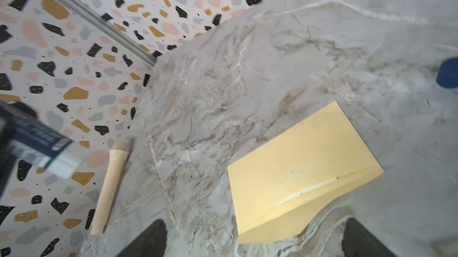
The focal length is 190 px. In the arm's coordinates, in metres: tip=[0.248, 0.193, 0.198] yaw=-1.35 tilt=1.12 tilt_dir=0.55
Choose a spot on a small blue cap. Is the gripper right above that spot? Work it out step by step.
Small blue cap: pixel (453, 72)
Going straight down, the gripper lands at: (339, 237)
Offset right in the picture: about 0.160 m
Offset up in the picture: about 0.147 m
Picture right, in the arm's axes = (cos(yaw), sin(yaw)) = (cos(-1.35), sin(-1.35)) = (0.219, -0.976)
Picture up, in the arm's axes = (-sin(yaw), cos(yaw)) = (0.976, 0.219)
Move = offset right * picture right + offset up * picture up = 0.160 * (0.219, -0.976) + 0.147 * (0.976, 0.219) = (0.179, -0.124) m
New position = tip + move = (0.248, 0.193) + (0.179, -0.124) = (0.427, 0.069) m
Distance to move = sqrt(0.179^2 + (-0.124)^2) = 0.218 m
Lined up (within 0.02 m)? 0.218 >= 0.02, so no
